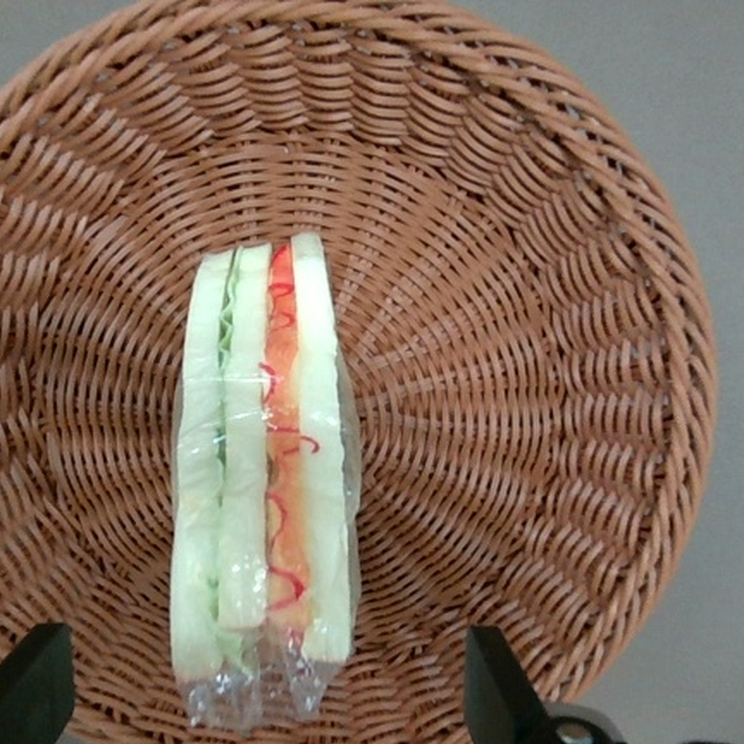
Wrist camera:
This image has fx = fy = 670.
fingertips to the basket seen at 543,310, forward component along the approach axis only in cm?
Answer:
~11.7 centimeters.
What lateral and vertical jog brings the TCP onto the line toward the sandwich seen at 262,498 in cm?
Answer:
Left: 0.5 centimeters and up: 2.7 centimeters.
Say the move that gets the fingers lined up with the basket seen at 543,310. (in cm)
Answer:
Right: 10.1 centimeters and up: 7.9 centimeters.
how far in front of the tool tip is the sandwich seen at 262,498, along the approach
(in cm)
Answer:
~2.7 centimeters.
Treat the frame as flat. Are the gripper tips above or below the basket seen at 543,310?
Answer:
Below.
